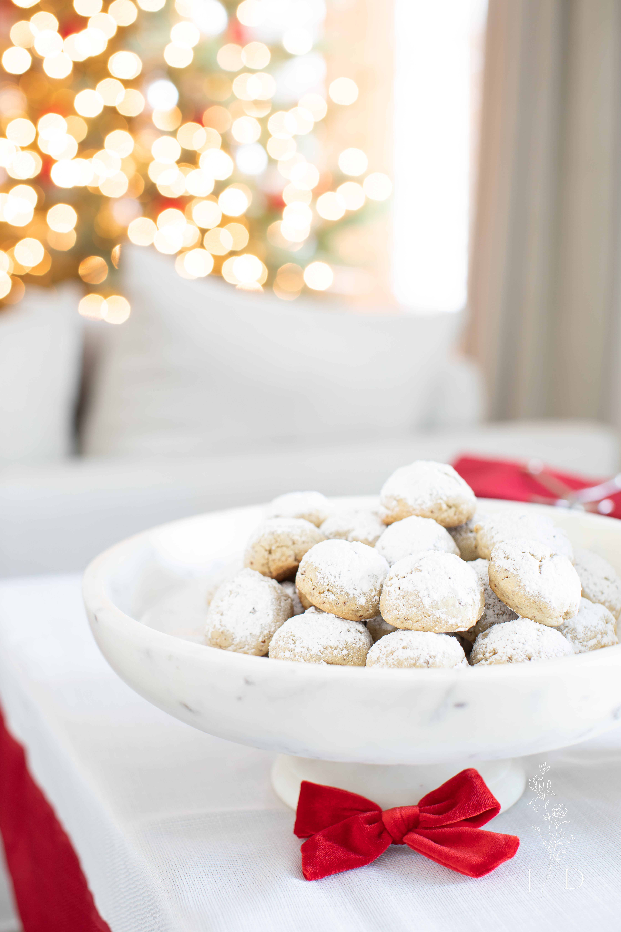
* **closest to lens, the round cookie @ (321, 640) or pixel (199, 542):** the round cookie @ (321, 640)
* **closest to lens, pixel (173, 733) or the red velvet bow @ (409, 826):** the red velvet bow @ (409, 826)
* **closest to lens, the pedestal base of cake stand @ (393, 778) or pixel (395, 719):** pixel (395, 719)
* **camera-to-pixel (439, 614) distance:** 445 mm
* **spatial distance the pedestal base of cake stand @ (393, 778) to the red velvet bow @ (409, 826):** 30 mm
